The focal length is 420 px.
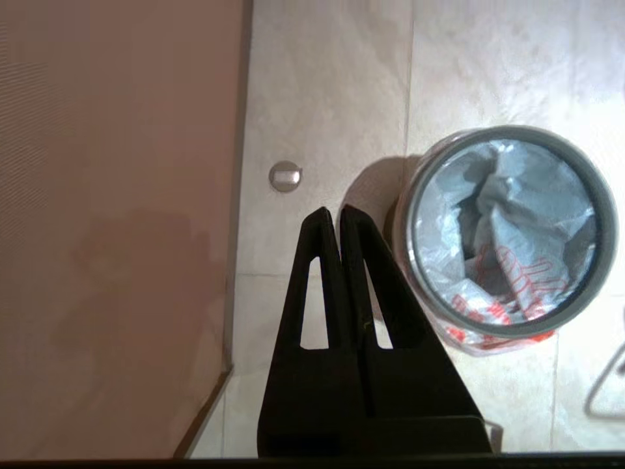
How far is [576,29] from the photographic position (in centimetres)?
79.4

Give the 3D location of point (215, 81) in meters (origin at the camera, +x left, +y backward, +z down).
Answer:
(0.139, -0.606, -0.219)

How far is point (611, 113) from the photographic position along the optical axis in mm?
790

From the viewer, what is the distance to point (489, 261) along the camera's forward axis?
2.076ft

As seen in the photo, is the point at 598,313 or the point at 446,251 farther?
the point at 598,313

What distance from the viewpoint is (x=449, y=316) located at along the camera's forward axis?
1.641 feet

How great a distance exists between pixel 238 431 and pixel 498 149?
25.42 inches

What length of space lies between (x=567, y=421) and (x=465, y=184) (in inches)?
19.44

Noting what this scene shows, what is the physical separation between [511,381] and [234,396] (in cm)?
51.2

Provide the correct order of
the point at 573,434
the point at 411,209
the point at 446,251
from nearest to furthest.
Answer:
the point at 411,209
the point at 446,251
the point at 573,434

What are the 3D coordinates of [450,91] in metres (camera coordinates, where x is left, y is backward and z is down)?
(-0.254, -0.789, -0.263)

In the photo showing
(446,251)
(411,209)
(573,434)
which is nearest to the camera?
(411,209)

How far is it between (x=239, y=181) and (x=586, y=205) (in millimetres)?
541

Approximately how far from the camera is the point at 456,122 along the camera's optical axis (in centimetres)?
78.9

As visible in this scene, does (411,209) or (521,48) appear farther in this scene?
(521,48)

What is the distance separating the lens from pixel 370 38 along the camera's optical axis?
79.1 centimetres

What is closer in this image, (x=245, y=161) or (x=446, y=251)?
(x=446, y=251)

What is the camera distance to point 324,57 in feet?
2.60

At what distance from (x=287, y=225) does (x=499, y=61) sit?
49.3 centimetres

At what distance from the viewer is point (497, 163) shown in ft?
1.84

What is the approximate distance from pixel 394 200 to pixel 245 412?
482 mm

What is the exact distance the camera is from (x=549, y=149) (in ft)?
1.73

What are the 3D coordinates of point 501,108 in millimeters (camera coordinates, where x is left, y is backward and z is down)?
(-347, -789, -231)
